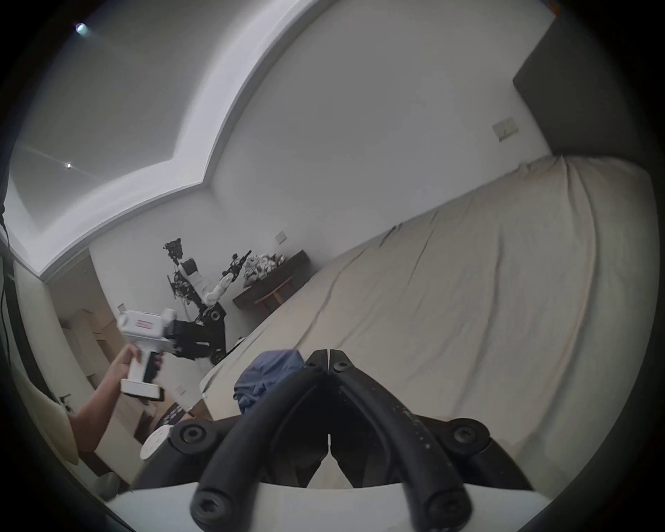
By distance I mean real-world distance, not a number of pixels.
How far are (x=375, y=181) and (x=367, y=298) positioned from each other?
3.279 ft

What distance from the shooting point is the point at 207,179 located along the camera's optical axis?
7.252 feet

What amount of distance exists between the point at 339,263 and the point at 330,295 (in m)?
0.573

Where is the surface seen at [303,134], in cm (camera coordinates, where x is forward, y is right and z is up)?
(137.5, -23.7, 108.5)

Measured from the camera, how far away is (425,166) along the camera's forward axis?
108.5cm

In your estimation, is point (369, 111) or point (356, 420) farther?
point (369, 111)

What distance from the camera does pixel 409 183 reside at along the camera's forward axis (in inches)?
47.18

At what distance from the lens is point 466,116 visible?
0.773 m

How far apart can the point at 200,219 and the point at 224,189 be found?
0.523 m

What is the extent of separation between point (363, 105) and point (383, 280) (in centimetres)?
121.3

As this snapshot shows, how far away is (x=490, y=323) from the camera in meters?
0.246

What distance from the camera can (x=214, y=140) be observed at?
5.746 feet

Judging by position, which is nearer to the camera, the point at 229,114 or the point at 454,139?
the point at 454,139

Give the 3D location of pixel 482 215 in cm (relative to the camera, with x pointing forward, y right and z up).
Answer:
(59.6, 57.7, 19.5)

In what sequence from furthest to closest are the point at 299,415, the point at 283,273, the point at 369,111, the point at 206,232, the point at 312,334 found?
the point at 206,232
the point at 283,273
the point at 369,111
the point at 312,334
the point at 299,415

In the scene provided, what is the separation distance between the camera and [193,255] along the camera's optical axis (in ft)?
6.676

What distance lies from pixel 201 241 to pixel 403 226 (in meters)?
2.338

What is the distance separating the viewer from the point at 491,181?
88.5cm

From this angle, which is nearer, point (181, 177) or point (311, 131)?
point (311, 131)

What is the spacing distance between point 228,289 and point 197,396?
4.446 feet

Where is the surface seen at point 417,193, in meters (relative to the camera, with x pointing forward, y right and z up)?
(1.206, 0.579, 0.499)

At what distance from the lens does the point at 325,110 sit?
1186 mm

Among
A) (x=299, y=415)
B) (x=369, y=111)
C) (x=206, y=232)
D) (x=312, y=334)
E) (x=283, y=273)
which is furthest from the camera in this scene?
(x=206, y=232)
